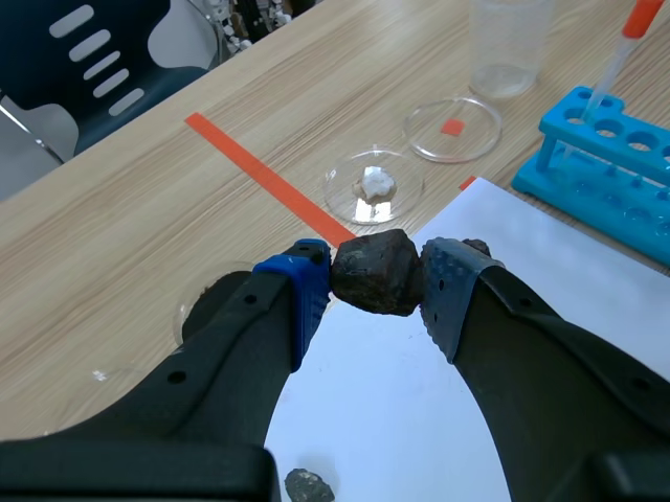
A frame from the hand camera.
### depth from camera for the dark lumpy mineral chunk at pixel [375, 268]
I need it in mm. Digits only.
121

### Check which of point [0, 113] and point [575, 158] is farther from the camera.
point [0, 113]

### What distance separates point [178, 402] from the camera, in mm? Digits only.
67

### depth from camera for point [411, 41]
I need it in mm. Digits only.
500

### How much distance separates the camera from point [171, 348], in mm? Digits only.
317

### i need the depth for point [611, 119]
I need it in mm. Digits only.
277

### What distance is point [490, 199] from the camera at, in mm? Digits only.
347

